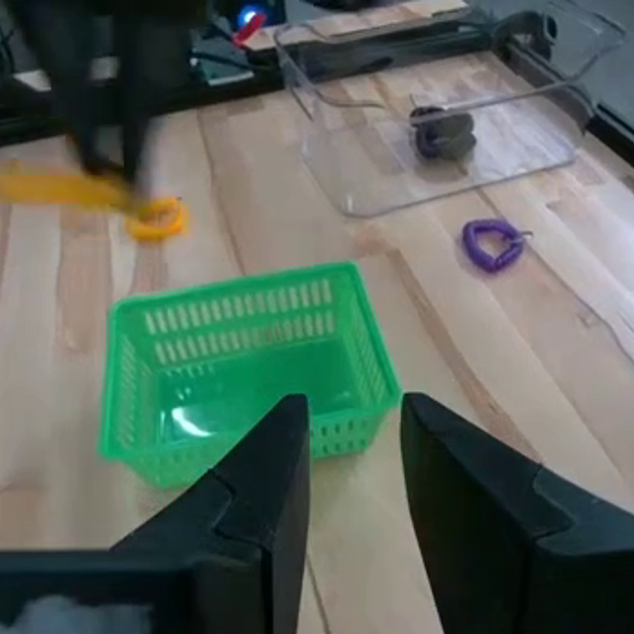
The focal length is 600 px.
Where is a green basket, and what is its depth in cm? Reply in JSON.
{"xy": [237, 343], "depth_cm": 39.0}
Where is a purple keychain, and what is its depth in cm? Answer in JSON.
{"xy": [492, 263], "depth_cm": 43.6}
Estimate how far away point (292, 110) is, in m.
0.631
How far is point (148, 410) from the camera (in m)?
0.355
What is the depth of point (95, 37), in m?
0.167
